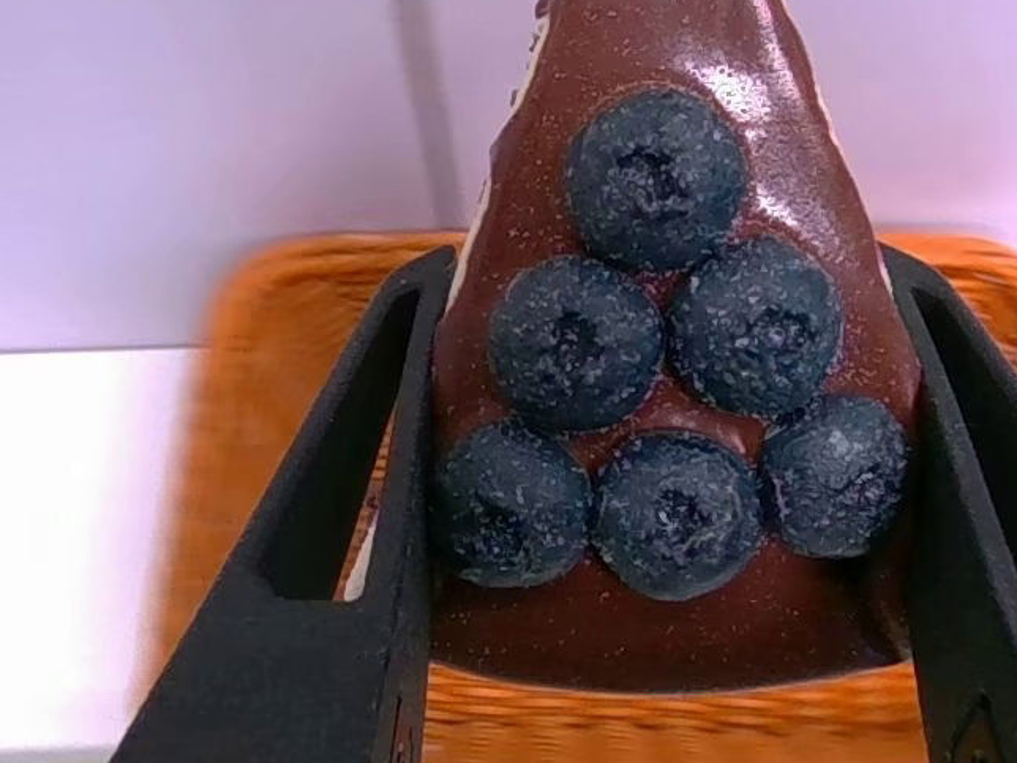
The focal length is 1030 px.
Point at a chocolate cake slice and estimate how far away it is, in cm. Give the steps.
Pixel: (676, 367)
Edges: (478, 217), (871, 227)
Span in the image = √((871 − 478)² + (227 − 217)²) = 393 px
Real span ≈ 4.0 cm
Depth = focal length × real span ÷ span in the image = 1030 × 4.0 ÷ 393 = 10.5 cm
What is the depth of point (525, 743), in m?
0.340
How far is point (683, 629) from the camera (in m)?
0.106
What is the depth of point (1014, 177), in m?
0.360
